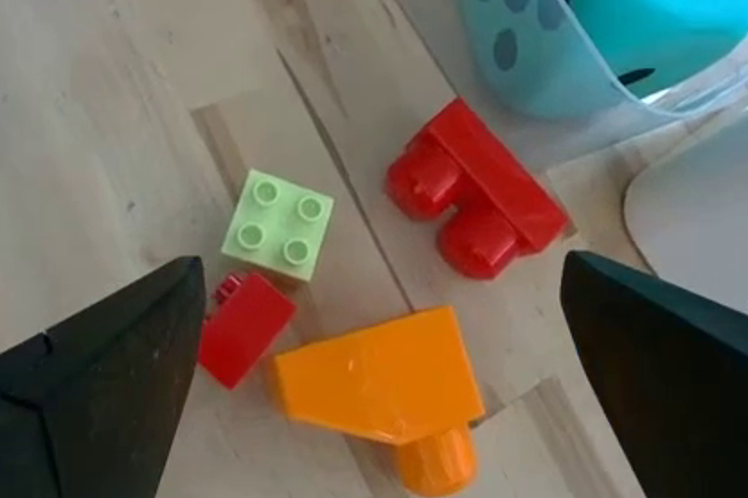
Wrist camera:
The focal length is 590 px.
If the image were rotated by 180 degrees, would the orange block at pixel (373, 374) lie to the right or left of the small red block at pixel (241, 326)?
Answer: left
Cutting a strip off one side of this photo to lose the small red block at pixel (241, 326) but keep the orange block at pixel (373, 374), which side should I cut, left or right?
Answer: left
